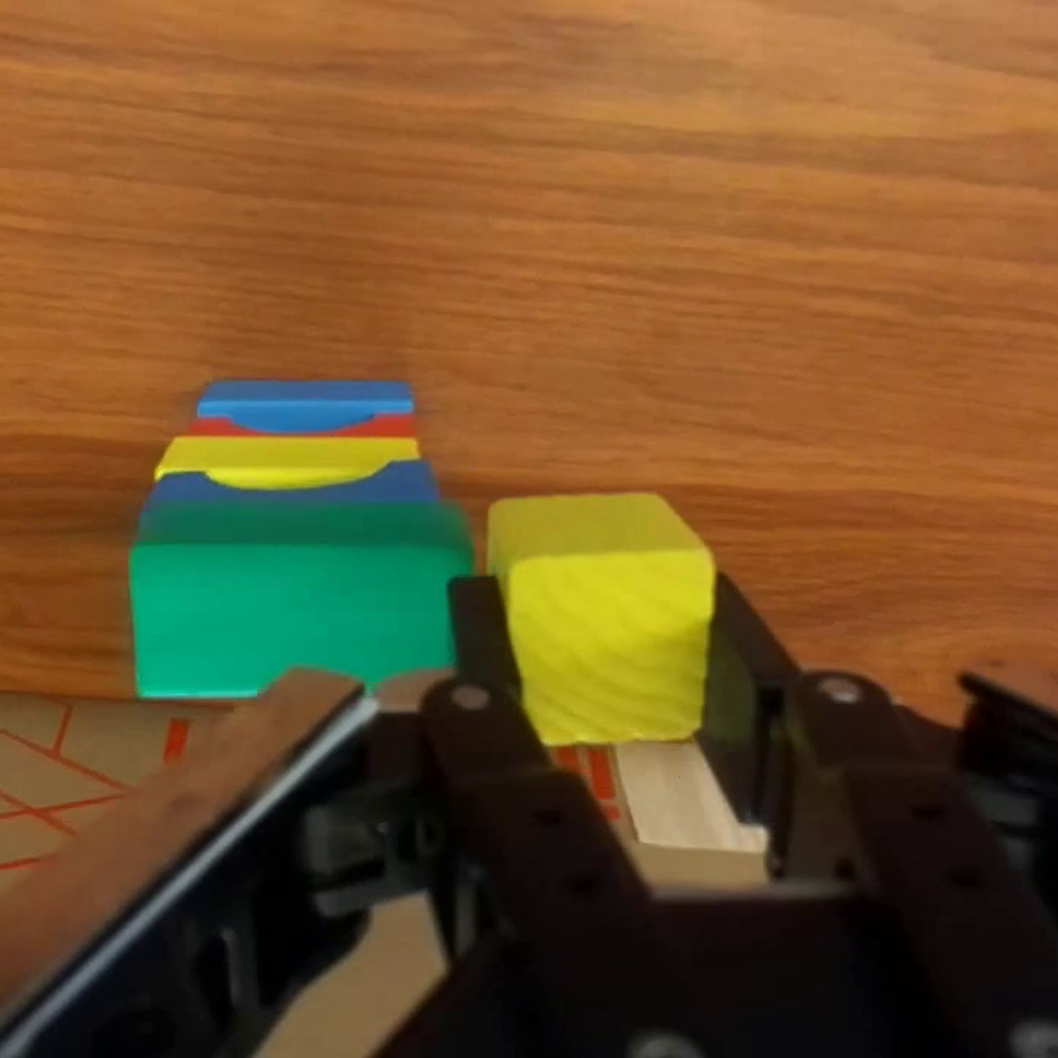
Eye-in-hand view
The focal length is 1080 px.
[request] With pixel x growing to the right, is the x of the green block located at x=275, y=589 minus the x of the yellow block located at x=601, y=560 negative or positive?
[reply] negative
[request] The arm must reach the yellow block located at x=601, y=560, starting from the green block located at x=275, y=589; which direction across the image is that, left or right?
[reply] right
